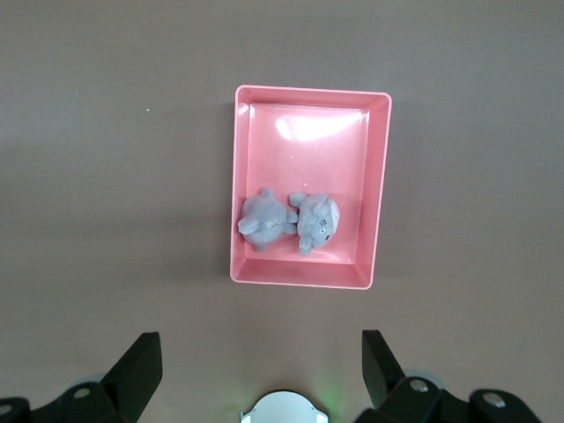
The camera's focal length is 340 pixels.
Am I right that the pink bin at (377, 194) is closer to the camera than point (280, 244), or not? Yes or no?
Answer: yes
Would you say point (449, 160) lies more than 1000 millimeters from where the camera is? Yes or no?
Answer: no
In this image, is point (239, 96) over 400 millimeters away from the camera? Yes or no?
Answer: yes
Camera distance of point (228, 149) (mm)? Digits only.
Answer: 637
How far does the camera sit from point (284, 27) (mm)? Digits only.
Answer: 594
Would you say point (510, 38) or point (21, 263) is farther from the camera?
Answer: point (21, 263)
